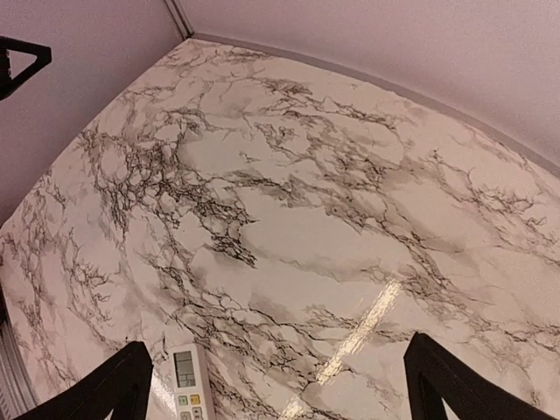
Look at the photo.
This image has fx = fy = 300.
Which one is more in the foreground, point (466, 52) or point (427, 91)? point (466, 52)
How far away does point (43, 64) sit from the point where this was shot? 20.1 cm
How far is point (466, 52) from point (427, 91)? 10.0 cm
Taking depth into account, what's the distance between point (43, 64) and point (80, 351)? 35.2 cm
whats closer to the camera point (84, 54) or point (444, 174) point (444, 174)
